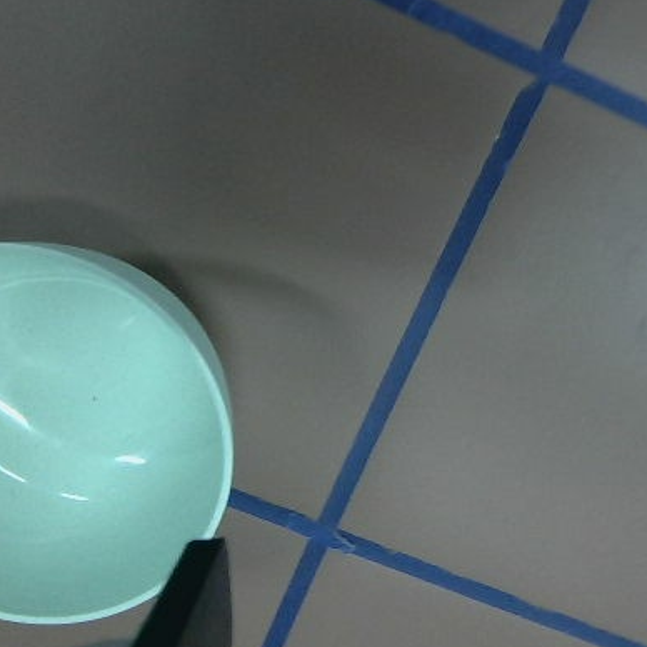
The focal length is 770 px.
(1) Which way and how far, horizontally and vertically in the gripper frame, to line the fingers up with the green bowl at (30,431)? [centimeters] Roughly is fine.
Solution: 17 to the left and 3 down
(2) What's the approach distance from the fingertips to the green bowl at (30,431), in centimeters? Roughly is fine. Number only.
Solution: 17
